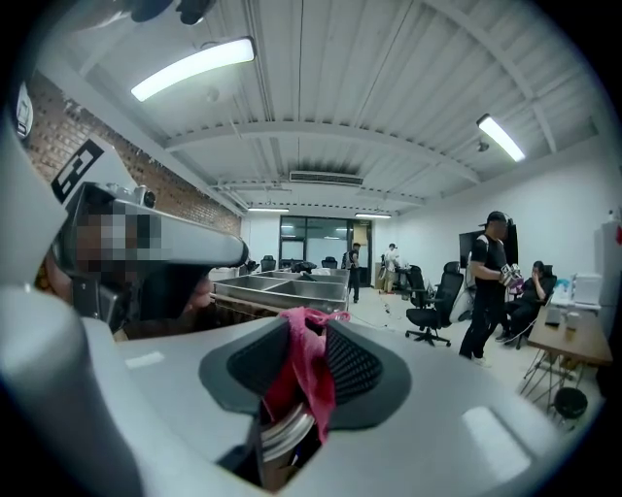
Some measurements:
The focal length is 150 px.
### how far is it the spot at pixel 317,221 to the spot at pixel 282,248
[1] 3.0 meters [2] 1.6 meters
2

### How long would a straight line from the spot at pixel 388,143 to the spot at pixel 283,246 be?
[1] 7.2 meters [2] 2.8 meters [3] 4.4 meters [4] 11.6 meters
3

### How far is the spot at pixel 405,185 from me, looking through this camera?
[1] 1.6 meters [2] 3.4 meters
2

### Distance of the spot at pixel 283,246 from camera < 3 meters?
[1] No [2] Yes
1

